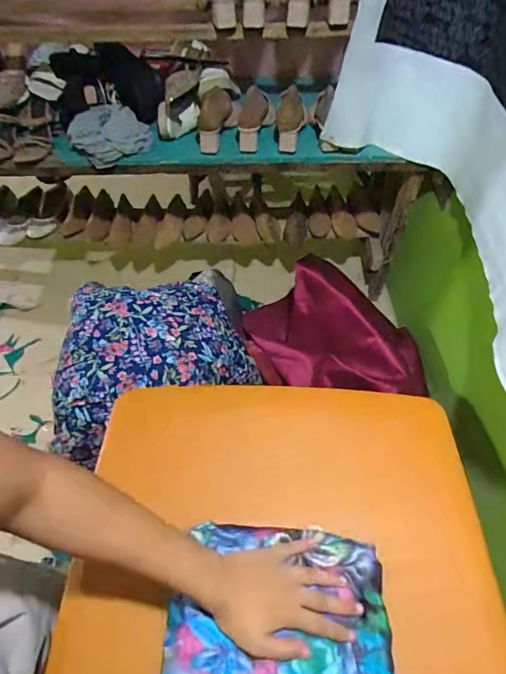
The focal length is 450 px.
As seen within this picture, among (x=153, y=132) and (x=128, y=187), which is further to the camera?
(x=128, y=187)

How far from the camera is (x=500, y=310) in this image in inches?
33.98

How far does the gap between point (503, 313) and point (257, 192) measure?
1.568 m

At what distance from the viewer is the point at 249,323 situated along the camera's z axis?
1.445 meters

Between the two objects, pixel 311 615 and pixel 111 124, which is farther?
pixel 111 124

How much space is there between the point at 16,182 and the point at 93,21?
22.73 inches

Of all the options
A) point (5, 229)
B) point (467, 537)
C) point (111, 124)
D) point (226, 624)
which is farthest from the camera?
point (5, 229)

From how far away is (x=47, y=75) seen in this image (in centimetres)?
122.8

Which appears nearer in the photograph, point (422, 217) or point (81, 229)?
point (422, 217)

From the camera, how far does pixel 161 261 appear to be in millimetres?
1758

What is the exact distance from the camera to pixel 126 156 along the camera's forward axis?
3.786 ft

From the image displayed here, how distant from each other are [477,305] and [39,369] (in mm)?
1381

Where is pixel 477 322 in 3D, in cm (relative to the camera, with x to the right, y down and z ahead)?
(57.9, -3.7, 116.0)

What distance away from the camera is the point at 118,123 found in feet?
3.721

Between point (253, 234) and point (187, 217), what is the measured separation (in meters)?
0.255

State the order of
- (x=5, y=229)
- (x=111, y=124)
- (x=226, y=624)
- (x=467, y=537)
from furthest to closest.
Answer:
(x=5, y=229) > (x=111, y=124) > (x=467, y=537) > (x=226, y=624)

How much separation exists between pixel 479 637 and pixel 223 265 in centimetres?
144.0

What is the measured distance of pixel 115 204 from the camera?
165.0 cm

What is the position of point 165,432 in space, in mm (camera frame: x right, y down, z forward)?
(-137, 149, 704)

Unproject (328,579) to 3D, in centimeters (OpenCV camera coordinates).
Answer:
(8.0, 25.7, 47.6)

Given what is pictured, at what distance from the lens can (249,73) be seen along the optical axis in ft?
4.334

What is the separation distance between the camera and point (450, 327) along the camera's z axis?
1231mm

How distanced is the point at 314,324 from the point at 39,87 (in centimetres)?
103.1
